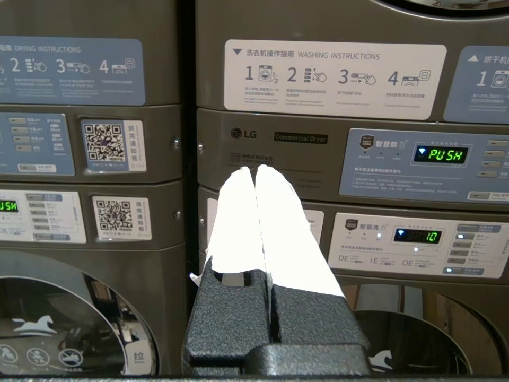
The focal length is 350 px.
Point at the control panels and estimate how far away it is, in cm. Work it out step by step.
Location: (415, 154)
Opposite edges: (447, 201), (450, 132)
Apparent span = sqrt((450 - 447)^2 + (201 - 132)^2) = 69 px
Actual span ≈ 10.4 cm
Distance = focal length * actual span / apparent span = 350 * 10.4 / 69 = 52.8 cm
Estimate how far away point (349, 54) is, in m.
0.450
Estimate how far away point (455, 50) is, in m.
0.433
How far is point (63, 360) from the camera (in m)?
0.781
